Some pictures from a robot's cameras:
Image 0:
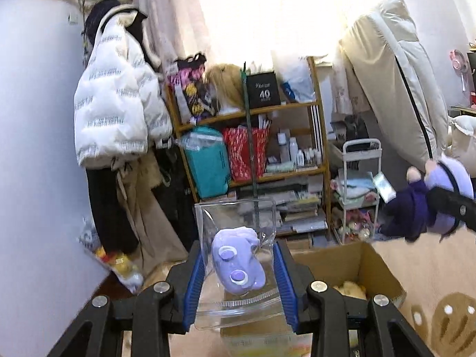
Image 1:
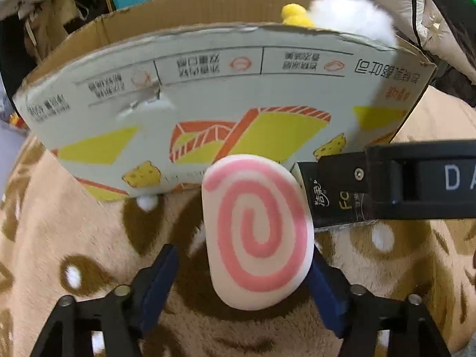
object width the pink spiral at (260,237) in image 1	5 cm.
